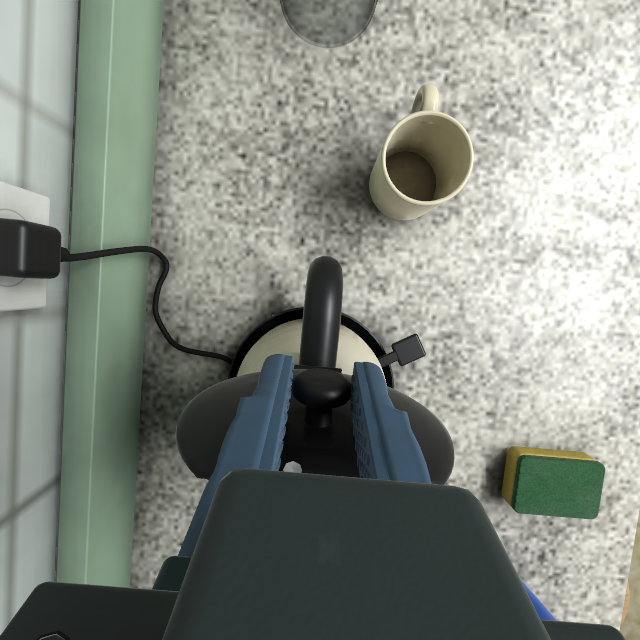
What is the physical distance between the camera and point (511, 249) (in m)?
0.45

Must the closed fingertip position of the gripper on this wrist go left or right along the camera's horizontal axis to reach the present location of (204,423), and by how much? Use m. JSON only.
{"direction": "left", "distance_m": 0.046}

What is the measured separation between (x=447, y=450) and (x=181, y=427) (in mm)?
106

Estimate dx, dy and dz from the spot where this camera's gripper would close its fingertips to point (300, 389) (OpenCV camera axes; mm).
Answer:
(-8, 3, -15)

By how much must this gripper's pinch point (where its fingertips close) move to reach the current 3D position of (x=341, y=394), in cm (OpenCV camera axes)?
(0.7, 0.5, -1.5)

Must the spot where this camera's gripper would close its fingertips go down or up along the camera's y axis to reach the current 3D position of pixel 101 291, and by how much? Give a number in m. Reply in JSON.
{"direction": "up", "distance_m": 0.048}

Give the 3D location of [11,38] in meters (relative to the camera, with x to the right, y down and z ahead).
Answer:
(-0.204, -0.186, 0.266)

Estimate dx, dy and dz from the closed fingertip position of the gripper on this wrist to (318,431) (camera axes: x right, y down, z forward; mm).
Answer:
(-1, 20, -10)

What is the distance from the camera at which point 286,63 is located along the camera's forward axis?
1.405ft

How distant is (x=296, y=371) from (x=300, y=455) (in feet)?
0.26

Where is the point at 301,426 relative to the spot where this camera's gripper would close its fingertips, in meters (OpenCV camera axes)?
(-0.008, 0.018, -0.008)

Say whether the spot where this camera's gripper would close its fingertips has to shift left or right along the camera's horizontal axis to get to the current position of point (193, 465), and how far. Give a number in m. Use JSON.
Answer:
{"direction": "left", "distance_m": 0.044}

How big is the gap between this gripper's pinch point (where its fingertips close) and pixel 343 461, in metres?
0.04

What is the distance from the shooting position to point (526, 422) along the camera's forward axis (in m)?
0.47

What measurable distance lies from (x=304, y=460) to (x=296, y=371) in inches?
3.18

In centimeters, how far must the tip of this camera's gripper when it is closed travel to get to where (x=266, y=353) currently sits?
15.8

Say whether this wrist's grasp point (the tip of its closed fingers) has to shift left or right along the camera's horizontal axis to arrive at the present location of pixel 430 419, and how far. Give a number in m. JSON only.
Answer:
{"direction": "right", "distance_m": 0.049}

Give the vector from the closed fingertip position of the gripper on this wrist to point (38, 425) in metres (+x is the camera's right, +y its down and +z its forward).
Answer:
(-0.231, 0.063, 0.163)

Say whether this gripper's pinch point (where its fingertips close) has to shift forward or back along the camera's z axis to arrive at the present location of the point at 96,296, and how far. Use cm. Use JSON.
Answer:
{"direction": "forward", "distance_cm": 18.0}

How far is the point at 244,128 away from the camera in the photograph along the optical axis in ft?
1.42
